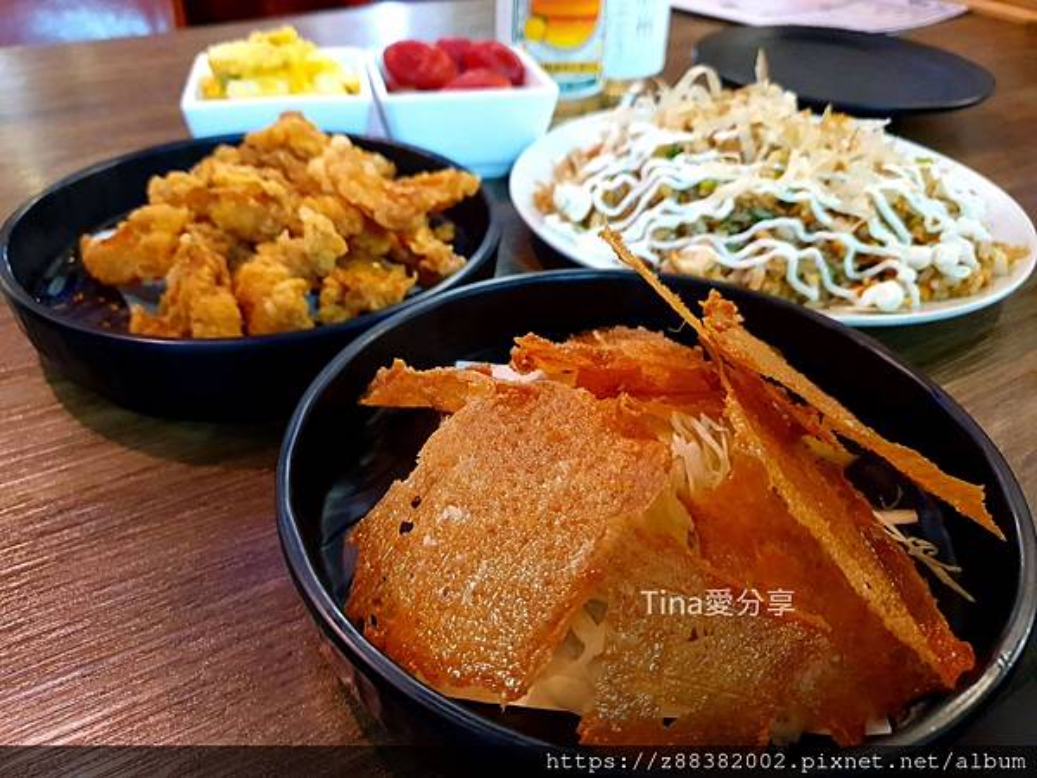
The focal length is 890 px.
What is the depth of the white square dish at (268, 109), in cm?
41.4
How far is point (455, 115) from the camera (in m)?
0.430
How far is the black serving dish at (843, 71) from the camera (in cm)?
55.4
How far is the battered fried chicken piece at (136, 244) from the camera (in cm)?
31.2
